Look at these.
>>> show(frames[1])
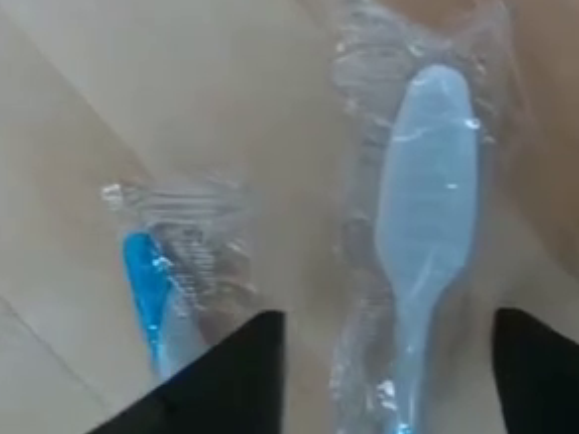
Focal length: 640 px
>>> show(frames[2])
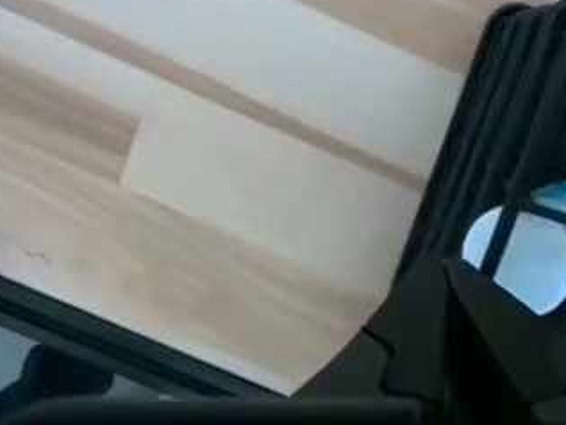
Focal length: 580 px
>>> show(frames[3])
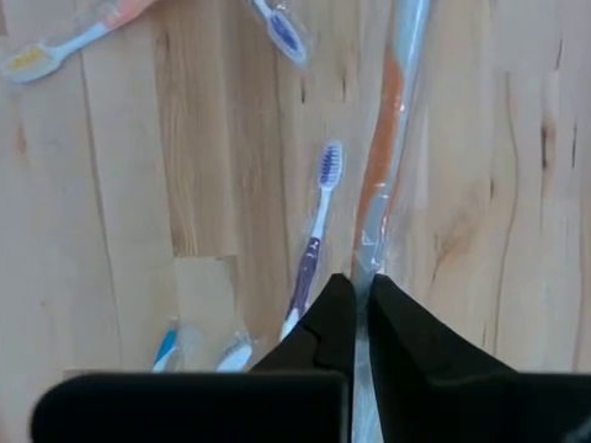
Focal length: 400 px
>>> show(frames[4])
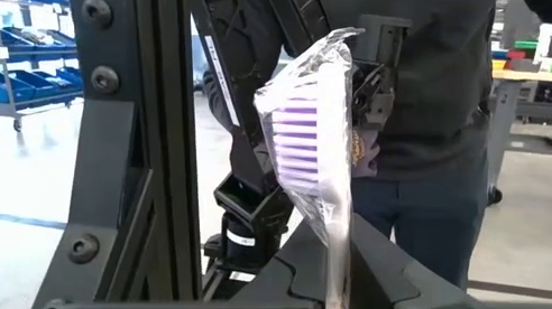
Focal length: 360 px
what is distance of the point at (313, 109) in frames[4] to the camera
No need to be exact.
about 8 cm
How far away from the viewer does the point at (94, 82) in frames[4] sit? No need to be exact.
about 12 cm
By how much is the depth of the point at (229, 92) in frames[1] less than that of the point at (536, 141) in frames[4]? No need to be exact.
276 cm
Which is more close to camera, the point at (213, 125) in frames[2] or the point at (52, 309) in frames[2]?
the point at (213, 125) in frames[2]
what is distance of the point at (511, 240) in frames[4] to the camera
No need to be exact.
about 217 cm
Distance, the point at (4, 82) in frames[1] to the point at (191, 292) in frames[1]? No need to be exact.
about 5 cm
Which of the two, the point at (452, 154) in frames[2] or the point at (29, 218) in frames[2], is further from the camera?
the point at (29, 218) in frames[2]
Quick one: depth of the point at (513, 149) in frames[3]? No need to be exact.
about 26 cm
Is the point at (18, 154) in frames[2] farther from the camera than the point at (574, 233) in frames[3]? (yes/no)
no
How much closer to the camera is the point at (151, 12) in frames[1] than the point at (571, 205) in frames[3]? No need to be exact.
16 cm
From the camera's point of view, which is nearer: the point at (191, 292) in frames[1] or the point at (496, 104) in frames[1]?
the point at (496, 104) in frames[1]
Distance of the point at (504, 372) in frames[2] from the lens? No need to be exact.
about 6 cm
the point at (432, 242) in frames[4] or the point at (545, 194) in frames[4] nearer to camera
the point at (432, 242) in frames[4]
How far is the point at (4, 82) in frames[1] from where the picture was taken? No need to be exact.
about 11 cm
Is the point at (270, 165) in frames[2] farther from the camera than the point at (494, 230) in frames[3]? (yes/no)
no
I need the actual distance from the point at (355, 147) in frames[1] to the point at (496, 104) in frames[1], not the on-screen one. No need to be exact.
about 2 cm
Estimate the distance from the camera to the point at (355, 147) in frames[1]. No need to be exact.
about 10 cm
